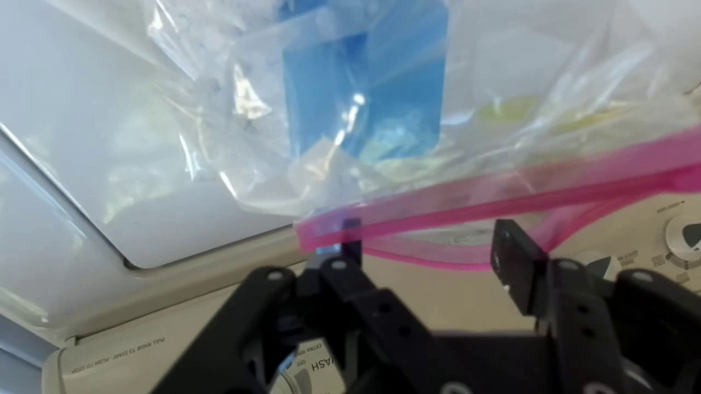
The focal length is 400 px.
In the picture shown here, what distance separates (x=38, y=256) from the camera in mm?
250

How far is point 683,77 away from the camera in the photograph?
0.347m

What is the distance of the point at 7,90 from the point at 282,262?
20.8cm

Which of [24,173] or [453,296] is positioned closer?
[24,173]

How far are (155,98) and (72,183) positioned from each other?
7.3 centimetres

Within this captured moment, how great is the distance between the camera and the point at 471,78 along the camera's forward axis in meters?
0.261

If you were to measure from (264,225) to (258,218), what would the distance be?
0.011 m

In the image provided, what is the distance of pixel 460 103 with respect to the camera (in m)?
0.273

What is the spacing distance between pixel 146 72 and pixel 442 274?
244 millimetres

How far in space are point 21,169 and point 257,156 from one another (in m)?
0.119

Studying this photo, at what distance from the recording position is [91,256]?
26.6 cm

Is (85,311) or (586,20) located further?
(85,311)

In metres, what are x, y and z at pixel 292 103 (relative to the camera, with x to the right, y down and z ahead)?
(-0.030, -0.047, 0.198)

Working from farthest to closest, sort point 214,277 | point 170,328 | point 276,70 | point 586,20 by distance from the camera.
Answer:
point 214,277 → point 170,328 → point 586,20 → point 276,70

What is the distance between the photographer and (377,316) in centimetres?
9.1

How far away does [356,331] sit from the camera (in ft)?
0.318

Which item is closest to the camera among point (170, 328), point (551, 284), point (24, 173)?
point (551, 284)

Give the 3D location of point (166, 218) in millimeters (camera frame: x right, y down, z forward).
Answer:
(-122, 13, 263)

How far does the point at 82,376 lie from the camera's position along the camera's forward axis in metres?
0.280

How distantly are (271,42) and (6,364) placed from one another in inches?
15.42

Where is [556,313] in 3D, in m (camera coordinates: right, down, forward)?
(0.047, 0.027, 0.094)

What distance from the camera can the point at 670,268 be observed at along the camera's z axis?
336 millimetres

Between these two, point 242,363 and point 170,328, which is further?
point 170,328
